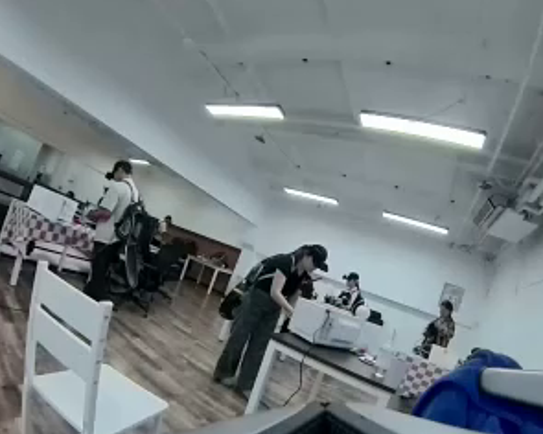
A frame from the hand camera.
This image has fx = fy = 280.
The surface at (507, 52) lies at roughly 1.91m from the camera.
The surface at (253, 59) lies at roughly 3.75m from the camera.
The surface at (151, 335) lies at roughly 2.75m from the camera.
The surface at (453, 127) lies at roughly 2.13m from the camera.
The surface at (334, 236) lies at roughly 6.07m from the camera.
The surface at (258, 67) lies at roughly 3.83m from the camera.
